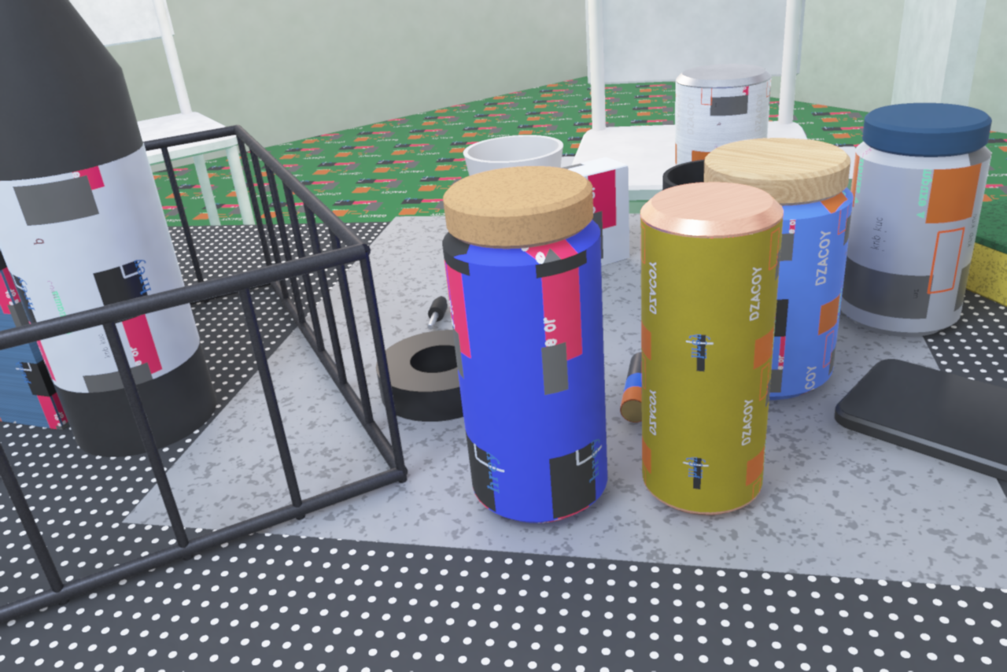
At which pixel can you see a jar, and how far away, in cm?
(529, 338), 31.1 cm

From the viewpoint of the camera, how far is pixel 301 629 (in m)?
0.318

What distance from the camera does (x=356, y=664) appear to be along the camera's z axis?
0.300 meters

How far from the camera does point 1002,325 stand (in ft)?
1.574

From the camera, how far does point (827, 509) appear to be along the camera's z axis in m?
0.353

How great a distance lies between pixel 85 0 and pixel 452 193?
219.4 cm

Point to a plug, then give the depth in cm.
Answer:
(437, 311), 54.2 cm

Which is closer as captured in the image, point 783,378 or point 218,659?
point 218,659

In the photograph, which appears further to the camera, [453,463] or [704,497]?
[453,463]

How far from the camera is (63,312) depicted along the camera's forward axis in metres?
0.395

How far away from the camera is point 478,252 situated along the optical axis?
0.996ft

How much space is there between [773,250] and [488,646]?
7.06 inches

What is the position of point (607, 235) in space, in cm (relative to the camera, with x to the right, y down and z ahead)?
(7.5, -7.2, 59.5)

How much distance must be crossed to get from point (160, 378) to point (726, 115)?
1.318ft

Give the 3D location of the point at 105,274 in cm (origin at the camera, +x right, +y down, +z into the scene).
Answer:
(-18.9, -2.9, 39.2)

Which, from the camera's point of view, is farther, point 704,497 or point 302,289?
point 302,289

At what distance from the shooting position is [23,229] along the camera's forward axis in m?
0.376

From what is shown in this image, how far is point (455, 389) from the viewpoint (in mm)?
431

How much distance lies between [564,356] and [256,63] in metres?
3.747
